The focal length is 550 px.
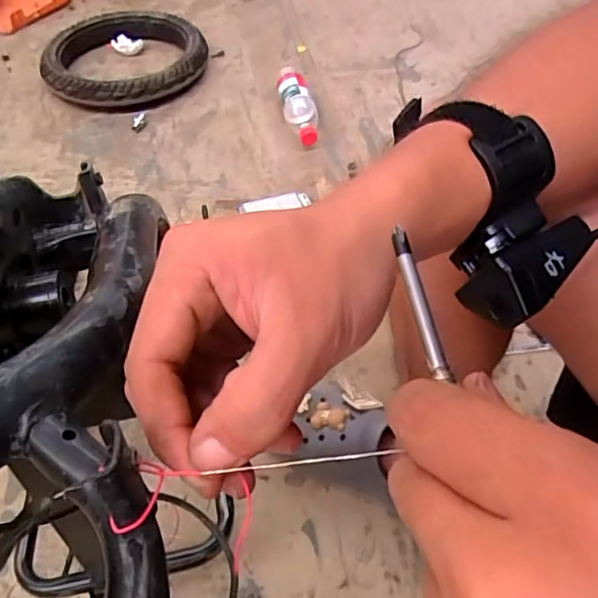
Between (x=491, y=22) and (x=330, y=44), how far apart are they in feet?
1.532

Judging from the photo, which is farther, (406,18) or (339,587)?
(406,18)

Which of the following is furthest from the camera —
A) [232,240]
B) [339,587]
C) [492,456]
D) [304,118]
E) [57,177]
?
[304,118]

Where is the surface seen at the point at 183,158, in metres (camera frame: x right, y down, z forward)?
(-0.218, -0.265, 1.016)

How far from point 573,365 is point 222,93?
37.67 inches

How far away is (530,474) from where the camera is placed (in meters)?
0.103

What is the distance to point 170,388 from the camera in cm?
17.2

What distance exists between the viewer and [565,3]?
1.558m

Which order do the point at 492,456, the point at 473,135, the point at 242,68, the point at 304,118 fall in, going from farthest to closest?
the point at 242,68 > the point at 304,118 > the point at 473,135 > the point at 492,456

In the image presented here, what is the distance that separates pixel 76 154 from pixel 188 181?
0.253 m

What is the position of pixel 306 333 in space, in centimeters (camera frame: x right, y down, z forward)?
(0.2, 1.0, 17.1)

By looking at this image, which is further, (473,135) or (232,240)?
(473,135)

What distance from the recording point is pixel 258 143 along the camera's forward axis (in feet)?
3.471

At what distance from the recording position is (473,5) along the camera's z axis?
1.476m

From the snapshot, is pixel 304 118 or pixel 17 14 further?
pixel 17 14

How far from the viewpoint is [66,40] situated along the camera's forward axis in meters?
1.179

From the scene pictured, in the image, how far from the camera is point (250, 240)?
0.181 meters

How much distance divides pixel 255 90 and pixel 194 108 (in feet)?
0.471

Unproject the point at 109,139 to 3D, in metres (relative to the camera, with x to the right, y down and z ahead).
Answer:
(-0.378, -0.319, 1.059)

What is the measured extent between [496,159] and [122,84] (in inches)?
38.35

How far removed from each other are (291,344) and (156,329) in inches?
1.70

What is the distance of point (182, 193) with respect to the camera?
96.0 cm

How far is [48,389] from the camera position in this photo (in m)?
0.186
